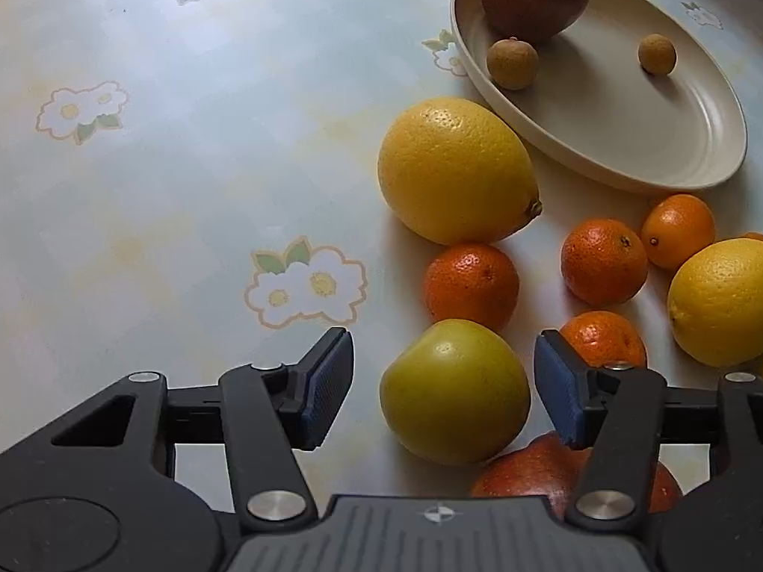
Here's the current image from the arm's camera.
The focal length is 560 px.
- With fingers that open to 1.1 inches, is the green fruit near (457, 393) narrow enough for the gripper to close around it? (Y/N)
= N.
- To bring the small brown fruit near (511, 59) to the beige oval plate near (628, 130), should the robot move it toward the left or the right side of the image?
= right
- In terms of the image's left and right, which way does the green fruit near (457, 393) go to reach the beige oval plate near (628, 130)?
= right
